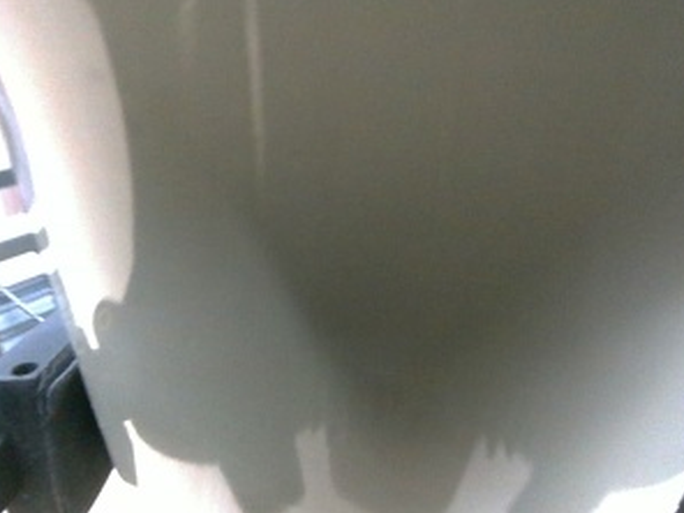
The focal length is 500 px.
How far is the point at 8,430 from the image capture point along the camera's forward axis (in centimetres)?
6.5

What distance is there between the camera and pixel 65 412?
68 mm

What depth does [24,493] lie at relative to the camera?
6.8 centimetres

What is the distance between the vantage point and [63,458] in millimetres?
68

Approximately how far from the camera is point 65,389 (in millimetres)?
67

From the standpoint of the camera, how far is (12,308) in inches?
11.93

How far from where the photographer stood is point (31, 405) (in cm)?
6.3

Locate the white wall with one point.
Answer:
(433, 243)

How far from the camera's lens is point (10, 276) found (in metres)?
0.335
